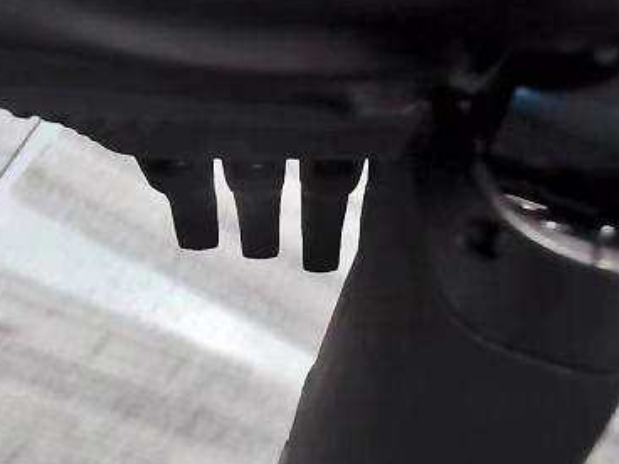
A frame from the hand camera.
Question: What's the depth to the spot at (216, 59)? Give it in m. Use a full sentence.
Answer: The z-distance from the camera to the spot at (216, 59) is 0.050 m.

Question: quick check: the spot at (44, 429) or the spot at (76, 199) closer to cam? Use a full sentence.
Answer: The spot at (44, 429) and the spot at (76, 199) differ in depth, and the closer of them is the spot at (44, 429).

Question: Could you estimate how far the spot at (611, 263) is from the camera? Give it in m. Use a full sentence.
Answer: Measured from the camera, the spot at (611, 263) is 0.050 m away.

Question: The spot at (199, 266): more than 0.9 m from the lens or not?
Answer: no

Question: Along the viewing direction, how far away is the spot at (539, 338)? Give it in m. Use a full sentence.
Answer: The spot at (539, 338) has a depth from the camera of 0.053 m.

